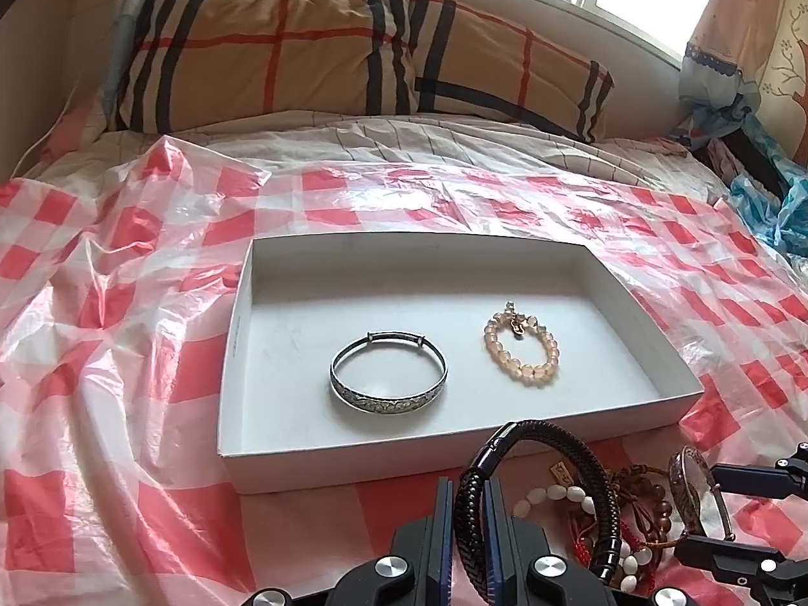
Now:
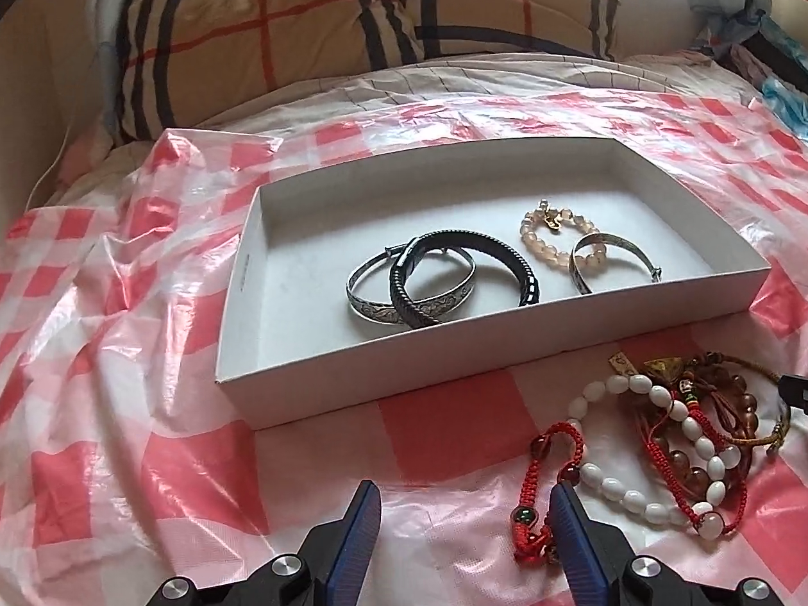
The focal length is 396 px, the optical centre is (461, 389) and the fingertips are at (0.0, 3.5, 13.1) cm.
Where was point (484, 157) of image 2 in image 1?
[464, 250]
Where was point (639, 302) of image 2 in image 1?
[581, 422]
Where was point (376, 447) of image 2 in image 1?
[353, 527]
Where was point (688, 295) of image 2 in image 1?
[624, 416]
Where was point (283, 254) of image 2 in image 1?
[267, 315]
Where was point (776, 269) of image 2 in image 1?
[709, 388]
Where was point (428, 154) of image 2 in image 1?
[415, 239]
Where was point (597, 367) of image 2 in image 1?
[540, 474]
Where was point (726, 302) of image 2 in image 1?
[658, 419]
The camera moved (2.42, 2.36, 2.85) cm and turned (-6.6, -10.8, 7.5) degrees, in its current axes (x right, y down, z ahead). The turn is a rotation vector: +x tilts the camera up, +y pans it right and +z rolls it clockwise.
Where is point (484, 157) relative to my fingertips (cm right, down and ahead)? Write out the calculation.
In image 1: (464, 250)
Lens distortion: too large to triangulate
Depth by eye ≈ 26.2 cm
Right of the camera ≈ 1.8 cm
Down from the camera ≈ -17.6 cm
From the fingertips = (right, down, depth) - fingertips = (1.8, -17.6, 26.2) - (0.0, 3.5, 13.1) = (1.8, -21.1, 13.1) cm
Would the fingertips close on that exact spot? no
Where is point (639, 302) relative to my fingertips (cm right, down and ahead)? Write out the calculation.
In image 1: (581, 422)
Lens distortion: too large to triangulate
Depth by eye ≈ 16.3 cm
Right of the camera ≈ 8.1 cm
Down from the camera ≈ -4.0 cm
From the fingertips = (right, down, depth) - fingertips = (8.1, -4.0, 16.3) - (0.0, 3.5, 13.1) = (8.1, -7.5, 3.2) cm
Would the fingertips close on that exact spot? no
